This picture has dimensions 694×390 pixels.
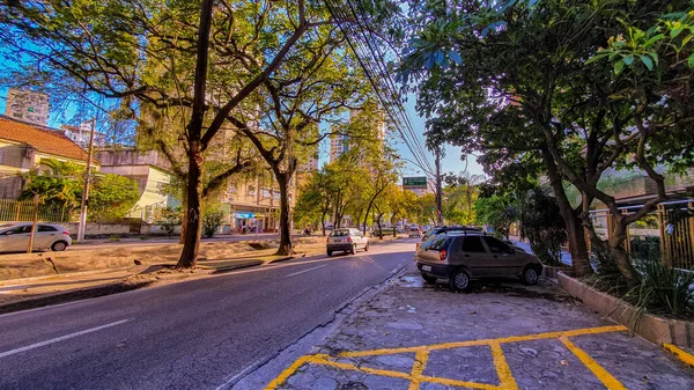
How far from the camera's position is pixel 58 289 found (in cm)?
880

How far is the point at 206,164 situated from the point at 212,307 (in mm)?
17781

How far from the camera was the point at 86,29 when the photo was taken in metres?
9.48

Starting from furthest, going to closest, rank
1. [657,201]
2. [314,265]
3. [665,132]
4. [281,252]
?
[281,252] > [314,265] > [665,132] > [657,201]

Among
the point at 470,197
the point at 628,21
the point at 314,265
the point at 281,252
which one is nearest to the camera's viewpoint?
the point at 628,21

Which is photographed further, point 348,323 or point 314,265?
point 314,265

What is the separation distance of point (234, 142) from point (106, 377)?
681 inches

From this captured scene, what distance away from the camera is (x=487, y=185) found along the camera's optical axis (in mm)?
11445

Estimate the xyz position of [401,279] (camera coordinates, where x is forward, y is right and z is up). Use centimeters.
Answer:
(1095, 188, -289)

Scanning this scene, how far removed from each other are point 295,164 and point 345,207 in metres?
23.9

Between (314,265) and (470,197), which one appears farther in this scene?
(470,197)

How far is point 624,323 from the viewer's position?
546 centimetres

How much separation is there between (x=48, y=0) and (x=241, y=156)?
13.0 m

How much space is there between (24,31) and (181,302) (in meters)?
8.19

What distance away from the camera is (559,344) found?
4754 mm

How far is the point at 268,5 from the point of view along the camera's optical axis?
12.0 m

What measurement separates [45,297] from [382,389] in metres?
8.76

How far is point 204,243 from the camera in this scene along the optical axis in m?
20.7

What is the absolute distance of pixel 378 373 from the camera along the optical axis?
3803 mm

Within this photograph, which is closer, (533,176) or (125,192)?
(533,176)

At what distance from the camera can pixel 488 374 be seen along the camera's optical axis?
3.76 metres

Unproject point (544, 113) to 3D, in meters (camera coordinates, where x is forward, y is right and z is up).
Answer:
(6.94, 4.28, 1.76)

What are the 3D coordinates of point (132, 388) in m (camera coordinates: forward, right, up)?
(3.46, -2.32, -2.09)
